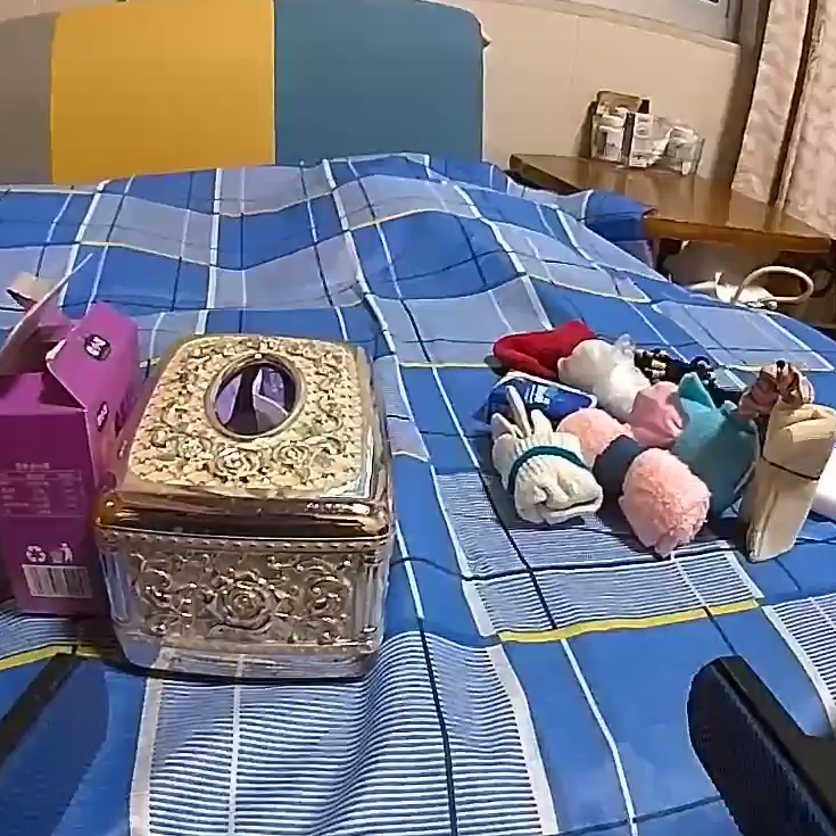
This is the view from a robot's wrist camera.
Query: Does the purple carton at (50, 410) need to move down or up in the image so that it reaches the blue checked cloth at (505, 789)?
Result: Down
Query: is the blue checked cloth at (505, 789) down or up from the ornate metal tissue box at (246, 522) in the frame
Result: Down
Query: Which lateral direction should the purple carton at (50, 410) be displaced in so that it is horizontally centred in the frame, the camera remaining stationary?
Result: Right
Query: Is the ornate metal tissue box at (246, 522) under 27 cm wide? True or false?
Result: True
